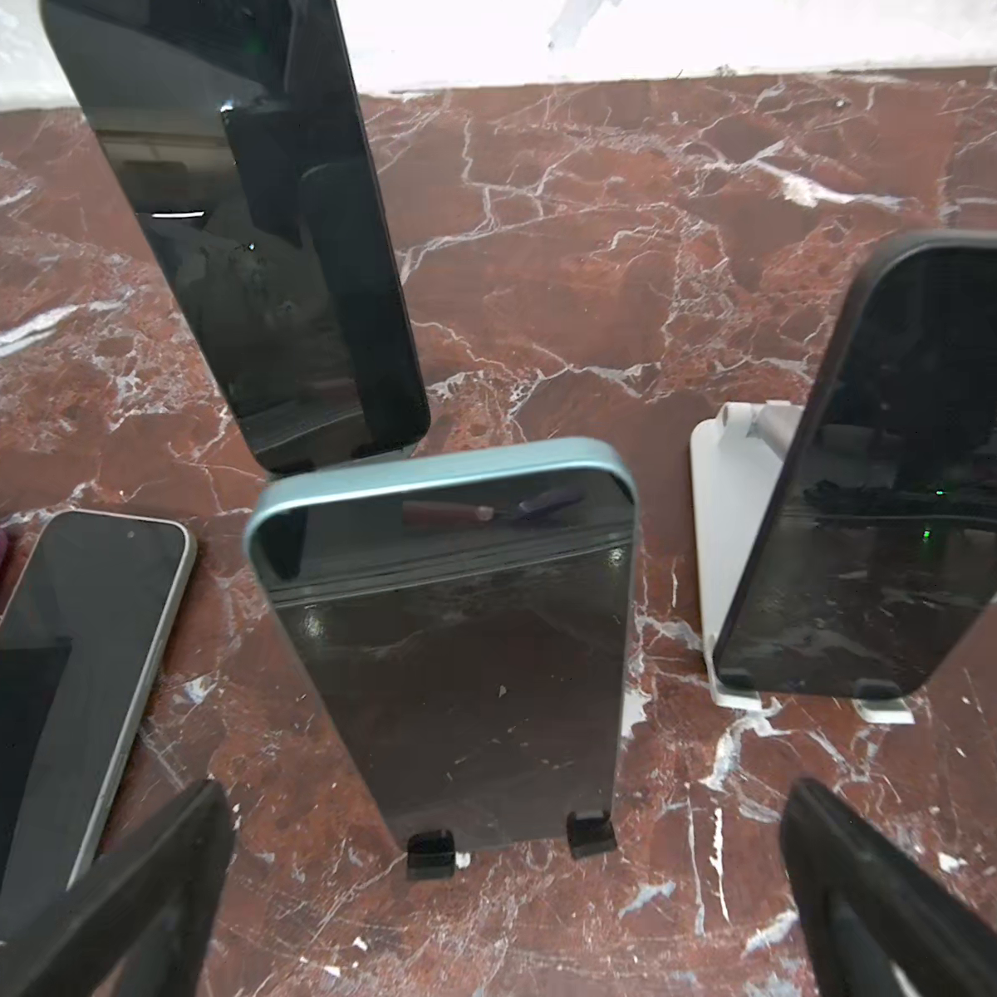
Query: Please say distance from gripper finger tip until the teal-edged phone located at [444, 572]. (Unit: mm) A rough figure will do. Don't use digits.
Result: forty millimetres
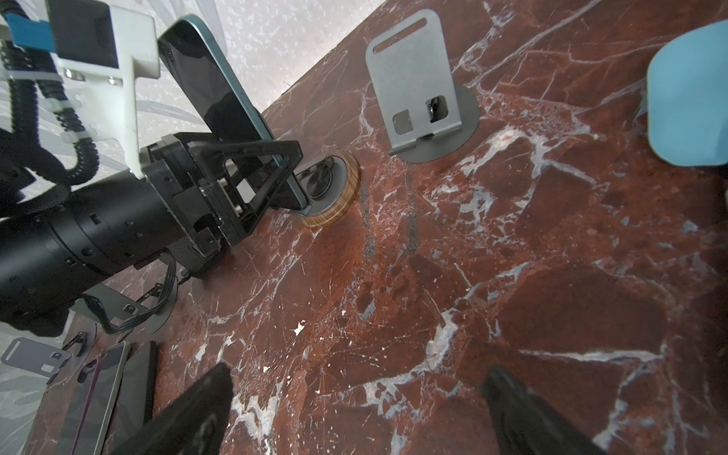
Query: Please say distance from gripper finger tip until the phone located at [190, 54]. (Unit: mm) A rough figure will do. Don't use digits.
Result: two hundred six millimetres
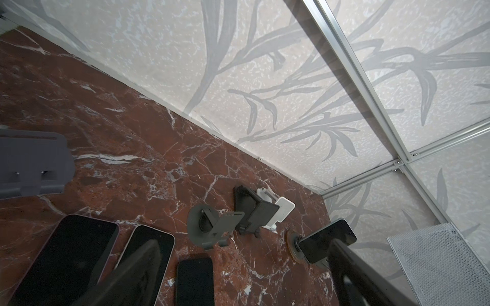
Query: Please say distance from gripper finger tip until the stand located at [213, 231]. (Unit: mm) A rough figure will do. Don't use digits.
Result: two hundred forty-three millimetres
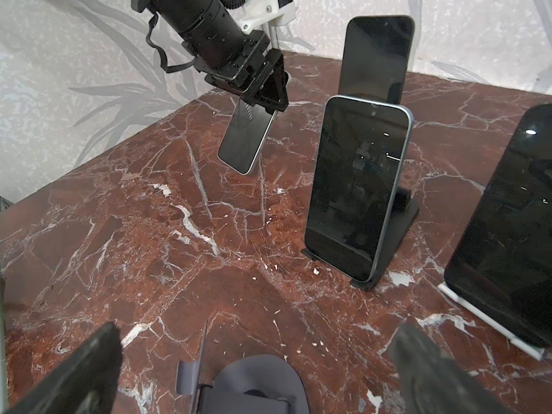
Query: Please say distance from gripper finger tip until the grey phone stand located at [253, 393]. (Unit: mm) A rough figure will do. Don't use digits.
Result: one hundred eighty-two millimetres
